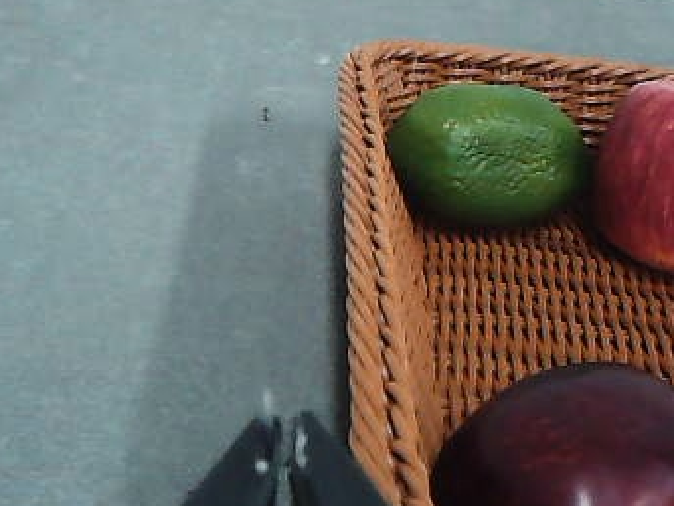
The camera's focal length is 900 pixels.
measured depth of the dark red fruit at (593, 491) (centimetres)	19.5
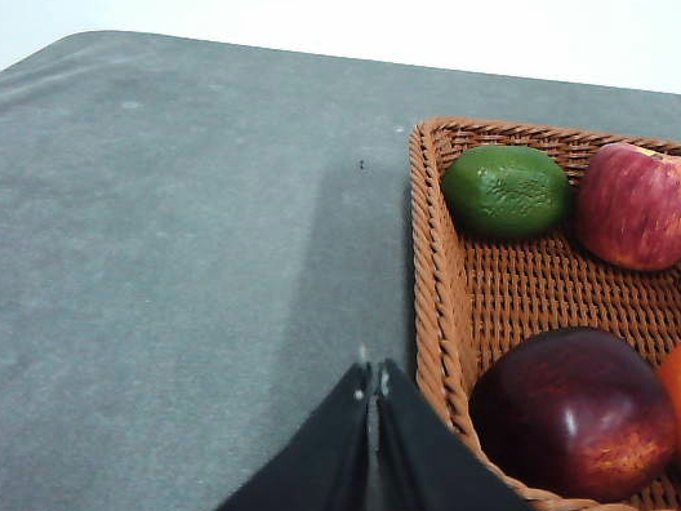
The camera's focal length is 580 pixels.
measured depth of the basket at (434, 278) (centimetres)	24.5
